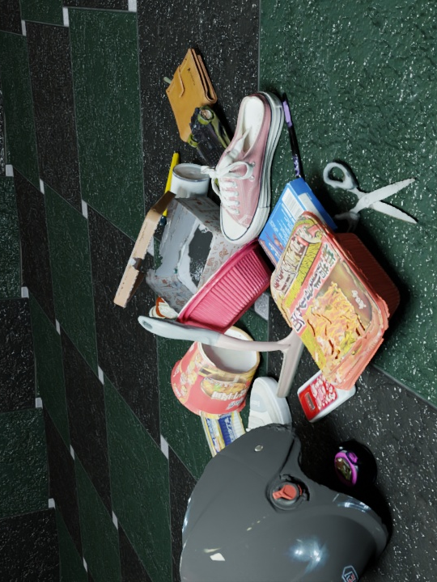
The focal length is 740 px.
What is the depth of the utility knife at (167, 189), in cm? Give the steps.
Opposite edges: (178, 152), (161, 223)
Actual size parallel to the image plane: about 13.5 cm
Apparent size = sqrt((178 - 161)^2 + (223 - 152)^2) = 73 px
Depth = focal length * actual size / apparent size = 740 * 13.5 / 73 = 136.8 cm
